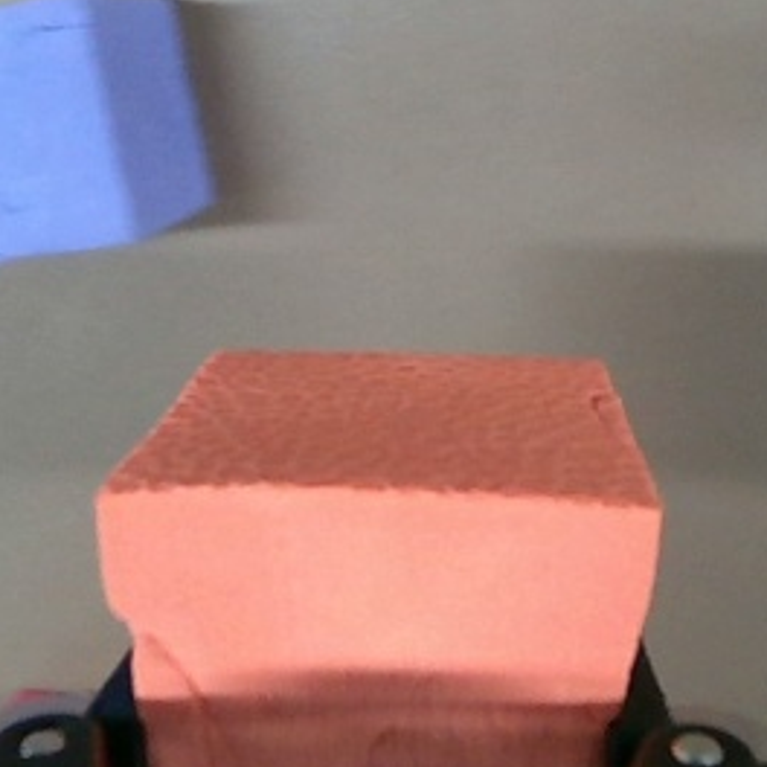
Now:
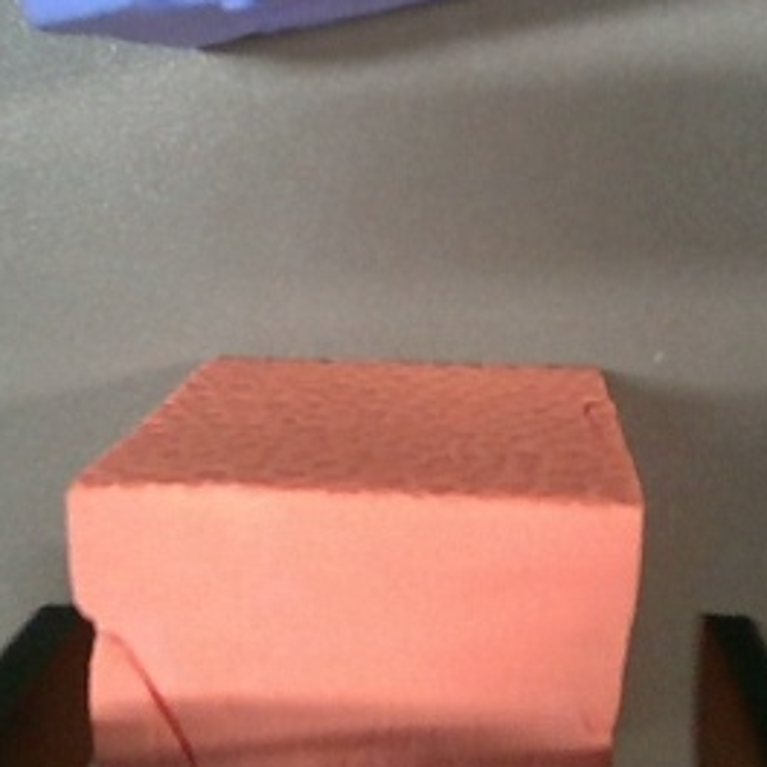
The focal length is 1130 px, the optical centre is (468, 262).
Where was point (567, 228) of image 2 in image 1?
[190, 325]
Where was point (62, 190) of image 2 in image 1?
out of view
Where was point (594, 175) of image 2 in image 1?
[202, 301]
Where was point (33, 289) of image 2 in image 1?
out of view
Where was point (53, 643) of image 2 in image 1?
on the gripper
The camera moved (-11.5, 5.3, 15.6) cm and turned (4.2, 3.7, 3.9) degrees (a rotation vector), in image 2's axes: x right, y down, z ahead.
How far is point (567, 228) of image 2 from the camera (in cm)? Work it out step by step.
Same point in image 1: (190, 325)
Lens distortion: small
With the camera's turn undone = (190, 325) rotated by (-4.2, -3.7, -3.9) degrees = (117, 432)
Shift in x = 117 − 567 = -450 px
Pixels from centre = 117 − 468 = -351 px
Depth = (focal length × move right − pixels from centre × move ahead) / shift = (1130 × (-11.5) − (-351) × 15.6) / (-450) = (-12995 − (-5475.6)) / (-450) = -7519.4 / (-450) = 16.7 cm
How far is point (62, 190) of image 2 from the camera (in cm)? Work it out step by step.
Same point in image 1: out of view, so can't triangulate
Depth ≈ 16.7 cm
